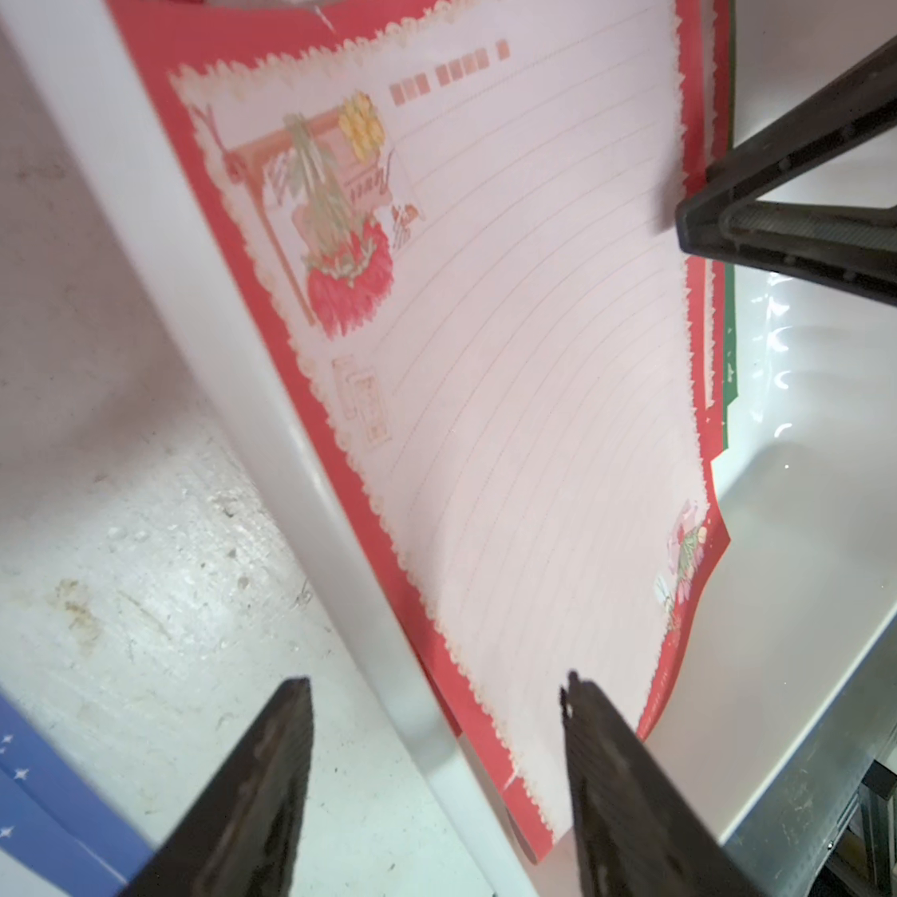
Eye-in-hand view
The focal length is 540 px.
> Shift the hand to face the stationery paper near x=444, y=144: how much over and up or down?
The end effector points straight at the stationery paper near x=444, y=144 after shifting 0 centimetres to the right and 8 centimetres up.
